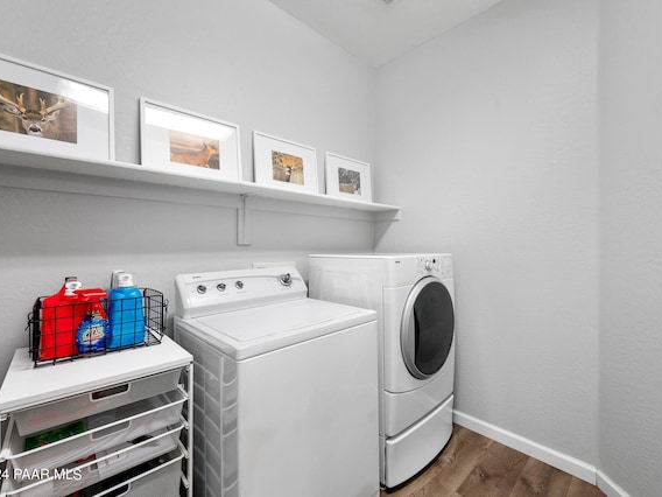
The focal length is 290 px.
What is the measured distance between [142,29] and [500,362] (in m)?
2.58

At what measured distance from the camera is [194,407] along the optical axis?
45.7 inches

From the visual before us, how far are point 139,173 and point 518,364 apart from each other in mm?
2161

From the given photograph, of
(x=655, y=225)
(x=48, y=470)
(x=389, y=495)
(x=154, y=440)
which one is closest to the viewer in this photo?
(x=48, y=470)

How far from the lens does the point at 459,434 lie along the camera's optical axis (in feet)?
5.95

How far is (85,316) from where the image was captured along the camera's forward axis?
102 centimetres

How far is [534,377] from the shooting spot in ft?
5.27

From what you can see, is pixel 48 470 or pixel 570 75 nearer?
pixel 48 470

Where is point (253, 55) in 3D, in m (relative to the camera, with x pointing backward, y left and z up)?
(-1.78, 0.46, 1.16)

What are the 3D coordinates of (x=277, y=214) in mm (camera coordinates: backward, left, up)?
(-1879, 334, 218)

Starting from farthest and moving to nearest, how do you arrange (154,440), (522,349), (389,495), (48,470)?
(522,349)
(389,495)
(154,440)
(48,470)

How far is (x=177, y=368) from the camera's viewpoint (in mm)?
971

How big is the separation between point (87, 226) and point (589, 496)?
2.54m

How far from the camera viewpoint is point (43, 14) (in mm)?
1194

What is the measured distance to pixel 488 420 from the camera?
1.78 meters

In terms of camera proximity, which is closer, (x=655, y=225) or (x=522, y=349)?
(x=655, y=225)

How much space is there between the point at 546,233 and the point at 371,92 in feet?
5.77

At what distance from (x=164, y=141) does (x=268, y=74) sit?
83 centimetres

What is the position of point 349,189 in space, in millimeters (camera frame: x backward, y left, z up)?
(-2227, -141, 446)

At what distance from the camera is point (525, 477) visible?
1445 mm

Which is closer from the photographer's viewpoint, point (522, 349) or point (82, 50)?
point (82, 50)

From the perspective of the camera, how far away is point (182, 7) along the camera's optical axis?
4.96 feet

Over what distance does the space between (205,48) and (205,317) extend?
1411 mm
